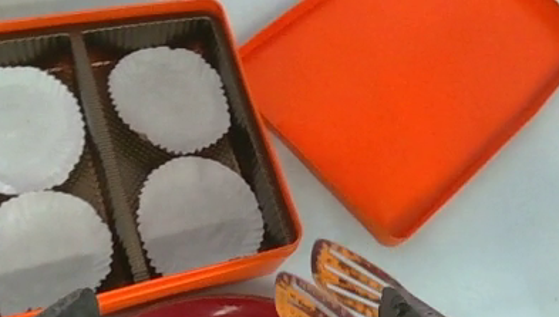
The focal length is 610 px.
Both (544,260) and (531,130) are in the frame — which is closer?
(544,260)

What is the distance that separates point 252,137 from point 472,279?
0.687 feet

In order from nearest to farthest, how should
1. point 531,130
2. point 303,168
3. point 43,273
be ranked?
point 43,273 < point 303,168 < point 531,130

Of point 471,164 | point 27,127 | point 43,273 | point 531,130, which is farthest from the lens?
point 531,130

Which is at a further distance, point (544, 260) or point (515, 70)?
point (515, 70)

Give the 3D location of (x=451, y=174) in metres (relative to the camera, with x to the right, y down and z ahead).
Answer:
(0.143, 0.014, 0.520)

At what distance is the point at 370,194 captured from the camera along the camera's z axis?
1.611 ft

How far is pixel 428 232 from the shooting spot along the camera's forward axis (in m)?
0.490

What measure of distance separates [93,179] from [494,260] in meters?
0.319

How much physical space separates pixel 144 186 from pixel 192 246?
0.054m

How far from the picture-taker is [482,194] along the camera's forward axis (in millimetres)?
521

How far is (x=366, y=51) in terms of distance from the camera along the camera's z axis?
552 millimetres

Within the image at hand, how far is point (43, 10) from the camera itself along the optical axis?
48.2 cm

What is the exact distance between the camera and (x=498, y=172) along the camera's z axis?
535 millimetres

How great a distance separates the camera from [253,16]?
21.10 inches

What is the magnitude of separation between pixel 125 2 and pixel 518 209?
36.8 cm

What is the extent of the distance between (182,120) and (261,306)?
14.6 cm

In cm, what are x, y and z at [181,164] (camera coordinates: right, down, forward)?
(-7.0, 0.5, 43.7)

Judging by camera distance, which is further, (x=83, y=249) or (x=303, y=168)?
(x=303, y=168)

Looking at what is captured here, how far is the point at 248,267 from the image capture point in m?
0.391

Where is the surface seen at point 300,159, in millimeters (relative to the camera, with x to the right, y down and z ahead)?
(16, 2, 485)

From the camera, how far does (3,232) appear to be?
1.240 ft

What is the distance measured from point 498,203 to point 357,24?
198mm
